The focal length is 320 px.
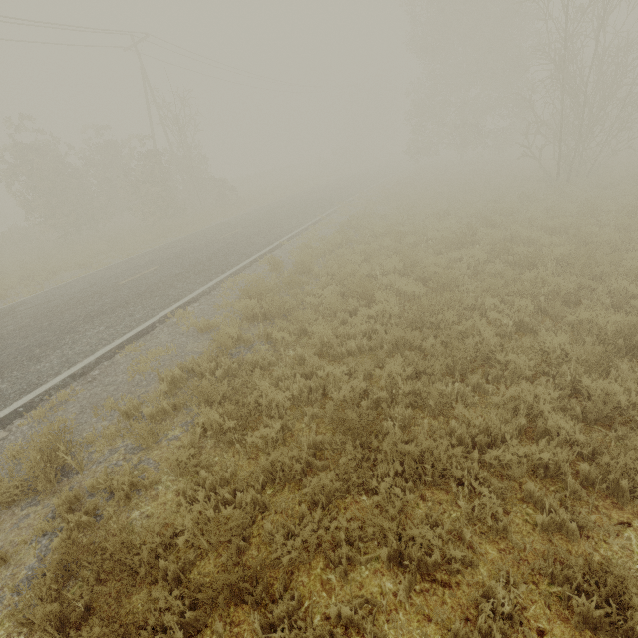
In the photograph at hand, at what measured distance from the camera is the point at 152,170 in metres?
22.0

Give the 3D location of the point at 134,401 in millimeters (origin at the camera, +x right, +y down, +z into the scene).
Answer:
(-3098, 1378, 5344)

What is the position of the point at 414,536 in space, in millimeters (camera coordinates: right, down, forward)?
(878, 2008, 2941)

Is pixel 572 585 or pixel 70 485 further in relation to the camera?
pixel 70 485

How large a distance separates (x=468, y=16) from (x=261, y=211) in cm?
2089

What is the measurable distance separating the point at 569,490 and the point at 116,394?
697 cm

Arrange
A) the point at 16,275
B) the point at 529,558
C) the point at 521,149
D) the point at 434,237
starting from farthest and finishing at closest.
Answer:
the point at 521,149 > the point at 16,275 > the point at 434,237 > the point at 529,558

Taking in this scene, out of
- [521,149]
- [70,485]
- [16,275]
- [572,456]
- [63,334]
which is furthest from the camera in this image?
[521,149]

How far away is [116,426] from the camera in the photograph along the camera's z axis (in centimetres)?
500

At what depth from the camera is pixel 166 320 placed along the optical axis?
8414mm

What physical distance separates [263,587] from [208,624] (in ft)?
1.88

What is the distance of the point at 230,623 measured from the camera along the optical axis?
9.70 feet

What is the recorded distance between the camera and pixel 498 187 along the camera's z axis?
18125mm

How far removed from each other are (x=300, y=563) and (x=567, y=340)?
5.21m

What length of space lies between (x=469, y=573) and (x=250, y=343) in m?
5.29

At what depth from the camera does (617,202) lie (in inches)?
488

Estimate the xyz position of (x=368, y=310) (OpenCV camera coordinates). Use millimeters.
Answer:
(1046, -180, 6762)

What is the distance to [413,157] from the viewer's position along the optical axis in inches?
1209

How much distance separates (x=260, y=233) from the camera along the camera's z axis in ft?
51.6

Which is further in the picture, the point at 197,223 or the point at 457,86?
the point at 457,86

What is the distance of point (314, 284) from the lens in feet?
31.7

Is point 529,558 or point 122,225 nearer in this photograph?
point 529,558

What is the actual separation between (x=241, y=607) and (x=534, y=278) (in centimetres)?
820
